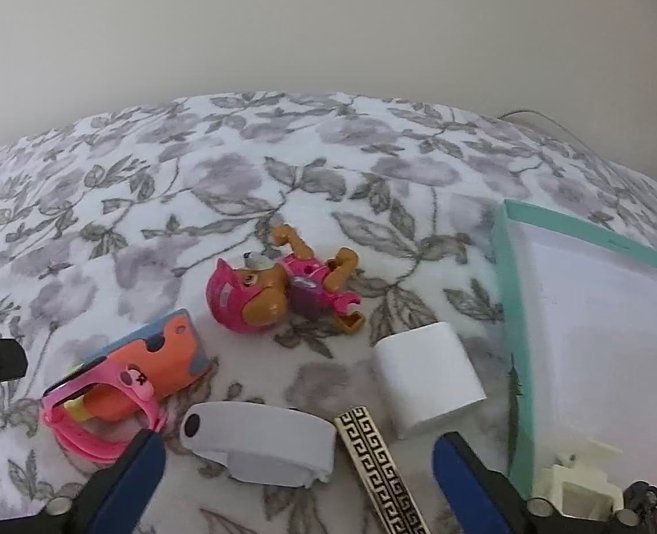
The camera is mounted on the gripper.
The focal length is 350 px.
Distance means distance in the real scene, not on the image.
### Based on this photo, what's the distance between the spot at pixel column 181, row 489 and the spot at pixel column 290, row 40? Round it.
About 46 centimetres.

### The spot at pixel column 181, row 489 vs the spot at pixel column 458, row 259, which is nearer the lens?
The spot at pixel column 181, row 489.

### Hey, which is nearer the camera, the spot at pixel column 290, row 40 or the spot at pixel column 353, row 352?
The spot at pixel column 353, row 352.

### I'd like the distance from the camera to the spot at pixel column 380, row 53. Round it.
About 37 centimetres.

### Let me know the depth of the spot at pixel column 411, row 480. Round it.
About 14 centimetres.

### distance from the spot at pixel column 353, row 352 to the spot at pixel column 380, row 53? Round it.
About 36 centimetres.

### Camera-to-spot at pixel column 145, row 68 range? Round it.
About 41 centimetres.

